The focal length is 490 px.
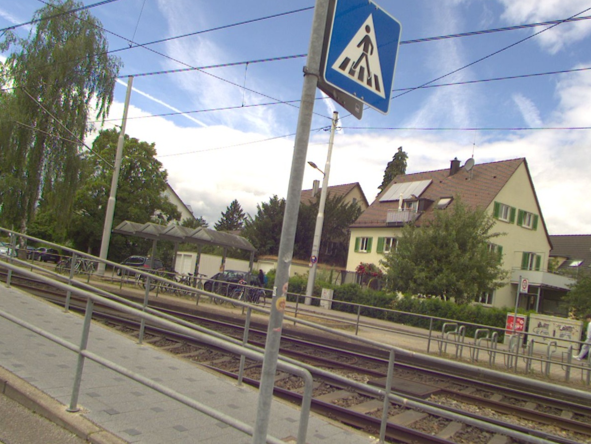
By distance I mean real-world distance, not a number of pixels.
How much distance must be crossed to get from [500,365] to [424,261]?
15.9 metres

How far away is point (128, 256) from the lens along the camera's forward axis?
50483 millimetres

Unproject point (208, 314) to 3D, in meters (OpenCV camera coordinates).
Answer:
(-2.62, 2.68, 14.69)

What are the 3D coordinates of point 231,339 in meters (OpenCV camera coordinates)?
(-1.50, 2.67, 11.40)

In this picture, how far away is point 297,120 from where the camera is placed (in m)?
2.63

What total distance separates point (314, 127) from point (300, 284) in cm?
2769

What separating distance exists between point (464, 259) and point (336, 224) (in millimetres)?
21011

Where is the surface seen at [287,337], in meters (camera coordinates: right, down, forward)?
(-0.20, 2.95, 12.87)

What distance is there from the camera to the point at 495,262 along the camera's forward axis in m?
27.7

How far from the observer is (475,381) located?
9.54m

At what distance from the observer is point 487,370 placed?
34.6ft

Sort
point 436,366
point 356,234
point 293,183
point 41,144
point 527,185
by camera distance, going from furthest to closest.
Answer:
point 356,234 > point 527,185 > point 41,144 > point 436,366 > point 293,183

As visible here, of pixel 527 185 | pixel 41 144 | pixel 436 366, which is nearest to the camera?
pixel 436 366

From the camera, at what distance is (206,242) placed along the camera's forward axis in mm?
19264

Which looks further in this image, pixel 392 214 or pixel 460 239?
pixel 392 214

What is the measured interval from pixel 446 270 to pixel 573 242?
31.4 m

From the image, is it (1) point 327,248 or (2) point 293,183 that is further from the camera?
(1) point 327,248

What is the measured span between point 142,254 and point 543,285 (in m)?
37.7

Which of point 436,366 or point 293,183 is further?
point 436,366

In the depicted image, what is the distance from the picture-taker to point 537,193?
35577 millimetres

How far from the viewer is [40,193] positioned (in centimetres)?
2691

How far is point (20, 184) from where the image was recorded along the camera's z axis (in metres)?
26.0

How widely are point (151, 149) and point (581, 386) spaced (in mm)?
44559
